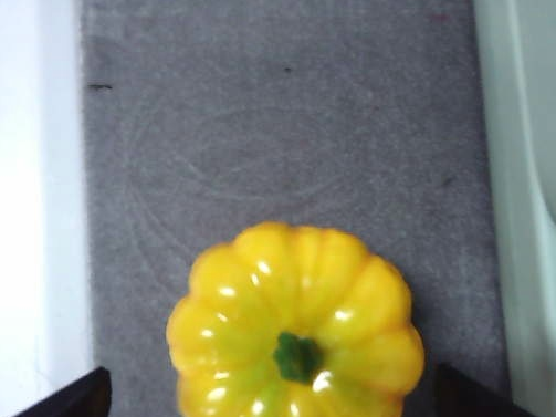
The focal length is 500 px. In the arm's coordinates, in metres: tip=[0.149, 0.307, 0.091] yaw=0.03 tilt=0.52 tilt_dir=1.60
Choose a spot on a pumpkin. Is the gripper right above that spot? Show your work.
Pumpkin: pixel (296, 353)
Where the gripper would land: (276, 377)
Gap right in the image ≈ 0.005 m
Gap up in the image ≈ 0.007 m
Image right, in the arm's axes = (cos(yaw), sin(yaw)) = (cos(0.03), sin(0.03)) = (1.000, 0.030)
Image up, in the arm's axes = (-sin(yaw), cos(yaw)) = (-0.030, 1.000)
Move = gap right · image right + gap up · image up = 0.005 · (1.000, 0.030) + 0.007 · (-0.030, 1.000) = (0.005, 0.007) m
Goal = tip + move = (0.149, 0.307) + (0.005, 0.007) = (0.154, 0.314) m
Distance to move = √(0.005² + 0.007²) = 0.009 m
Lined up (within 0.02 m)? 0.009 < 0.02, so yes
